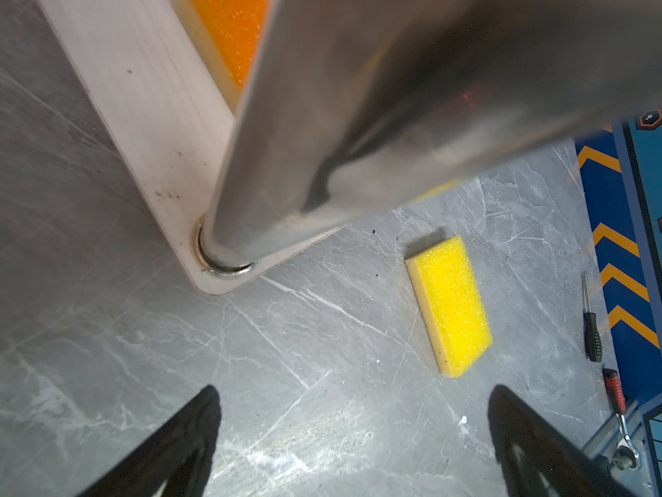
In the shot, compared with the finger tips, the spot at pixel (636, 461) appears lower.
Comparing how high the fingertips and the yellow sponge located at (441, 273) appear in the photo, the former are lower.
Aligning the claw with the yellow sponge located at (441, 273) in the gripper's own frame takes 8.6 centimetres right and 6.4 centimetres down.
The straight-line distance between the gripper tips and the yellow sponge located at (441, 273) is 20.6 centimetres.
